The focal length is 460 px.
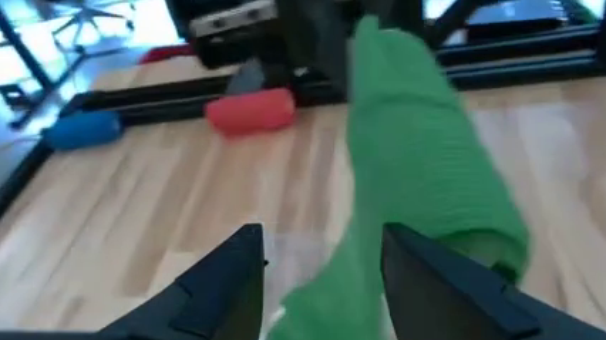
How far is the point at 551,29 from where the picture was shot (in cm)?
55.8

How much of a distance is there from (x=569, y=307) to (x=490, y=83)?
273mm

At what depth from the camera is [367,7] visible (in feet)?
0.695

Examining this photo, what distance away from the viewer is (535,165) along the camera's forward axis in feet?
1.432

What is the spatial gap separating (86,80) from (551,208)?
2955 mm

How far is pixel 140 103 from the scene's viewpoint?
68.8cm

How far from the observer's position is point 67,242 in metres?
0.513

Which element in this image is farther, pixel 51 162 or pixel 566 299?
pixel 51 162

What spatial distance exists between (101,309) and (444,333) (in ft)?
1.417

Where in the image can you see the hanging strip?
(414, 162)

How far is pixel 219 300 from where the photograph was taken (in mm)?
68

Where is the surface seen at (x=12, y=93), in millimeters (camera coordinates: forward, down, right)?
(2857, -504, -1911)

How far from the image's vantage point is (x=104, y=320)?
421 millimetres

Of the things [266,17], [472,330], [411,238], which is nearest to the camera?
[472,330]

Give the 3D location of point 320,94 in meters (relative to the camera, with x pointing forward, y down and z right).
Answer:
(0.580, -0.095, 0.021)

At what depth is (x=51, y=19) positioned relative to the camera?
10.506ft

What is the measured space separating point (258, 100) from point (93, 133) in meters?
0.258
